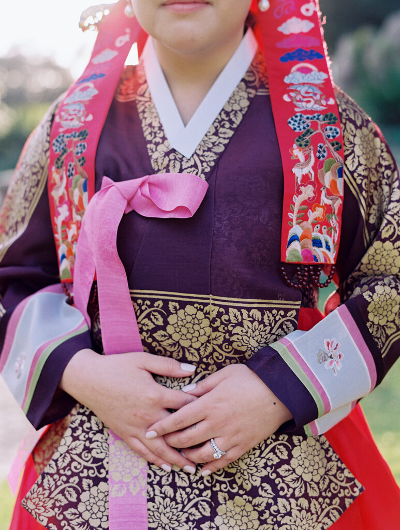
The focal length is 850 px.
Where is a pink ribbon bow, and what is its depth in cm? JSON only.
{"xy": [105, 251], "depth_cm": 100.6}
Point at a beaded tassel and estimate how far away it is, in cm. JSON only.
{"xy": [308, 277], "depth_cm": 103.2}
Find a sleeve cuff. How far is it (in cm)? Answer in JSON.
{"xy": [318, 371], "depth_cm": 99.6}
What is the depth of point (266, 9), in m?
1.104
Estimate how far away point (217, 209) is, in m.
1.011
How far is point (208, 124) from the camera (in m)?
1.060
